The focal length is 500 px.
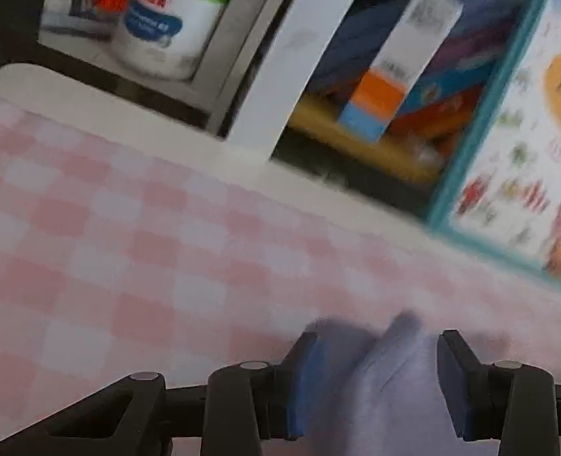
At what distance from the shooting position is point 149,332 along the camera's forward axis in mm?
207

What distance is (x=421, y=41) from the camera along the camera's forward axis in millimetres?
392

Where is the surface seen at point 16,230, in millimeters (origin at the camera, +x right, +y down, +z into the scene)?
(-126, 2, 214)

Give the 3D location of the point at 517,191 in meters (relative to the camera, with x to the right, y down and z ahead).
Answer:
(0.227, -0.036, 0.445)

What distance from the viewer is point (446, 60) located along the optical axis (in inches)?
18.18

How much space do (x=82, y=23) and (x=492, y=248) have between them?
45.7 cm

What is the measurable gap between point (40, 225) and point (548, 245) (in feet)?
1.52

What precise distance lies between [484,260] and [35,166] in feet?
1.27

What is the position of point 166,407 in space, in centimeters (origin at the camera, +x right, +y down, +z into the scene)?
(-2.4, 3.5, 9.3)

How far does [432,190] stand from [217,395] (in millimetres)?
402

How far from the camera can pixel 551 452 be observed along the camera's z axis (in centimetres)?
6.3

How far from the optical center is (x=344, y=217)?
1.272ft

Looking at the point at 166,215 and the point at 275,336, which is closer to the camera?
the point at 275,336

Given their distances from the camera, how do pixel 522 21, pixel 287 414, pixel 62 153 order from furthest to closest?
1. pixel 522 21
2. pixel 62 153
3. pixel 287 414

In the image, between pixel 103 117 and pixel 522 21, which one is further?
pixel 522 21

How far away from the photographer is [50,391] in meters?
0.16

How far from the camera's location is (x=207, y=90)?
0.46m

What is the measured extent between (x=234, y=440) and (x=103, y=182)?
234mm

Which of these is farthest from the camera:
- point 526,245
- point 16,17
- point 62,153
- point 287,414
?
point 526,245

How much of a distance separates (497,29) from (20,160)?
440 millimetres

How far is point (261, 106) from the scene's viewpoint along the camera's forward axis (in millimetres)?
393

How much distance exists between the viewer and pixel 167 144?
35.5 cm

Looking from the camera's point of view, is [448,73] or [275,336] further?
[448,73]
